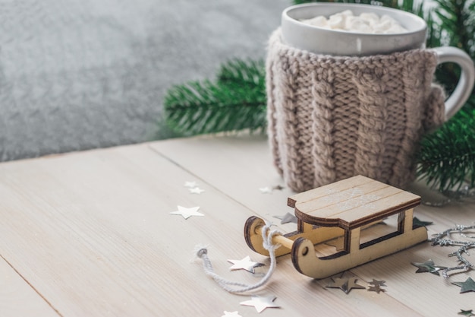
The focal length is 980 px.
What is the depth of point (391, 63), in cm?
56.1
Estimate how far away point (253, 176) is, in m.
0.632
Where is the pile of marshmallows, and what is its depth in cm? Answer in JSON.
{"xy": [357, 23], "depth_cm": 58.0}
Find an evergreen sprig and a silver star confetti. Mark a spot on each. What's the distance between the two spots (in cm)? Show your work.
Evergreen sprig: at (220, 101), depth ≈ 69.8 cm
Silver star confetti: at (261, 302), depth ≈ 48.4 cm
Difference in the image plane ≈ 11.4 cm
Depth difference = 69.8 − 48.4 = 21.4 cm
Total distance = √(difference in the image plane² + depth difference²) = √(11.4² + 21.4²) = 24.2 cm
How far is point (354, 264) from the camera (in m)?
0.517
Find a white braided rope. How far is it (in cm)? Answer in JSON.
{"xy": [242, 285], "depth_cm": 49.5}
